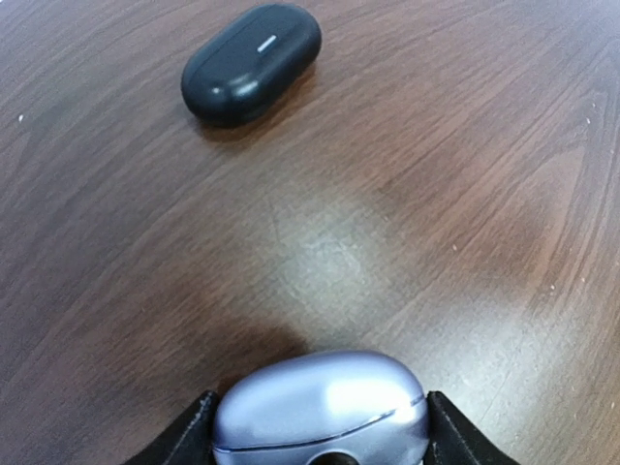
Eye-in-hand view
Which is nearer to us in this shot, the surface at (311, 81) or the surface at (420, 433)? the surface at (420, 433)
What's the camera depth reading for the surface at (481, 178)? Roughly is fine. about 12 centimeters
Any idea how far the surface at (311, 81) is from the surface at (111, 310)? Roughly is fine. about 12 centimeters
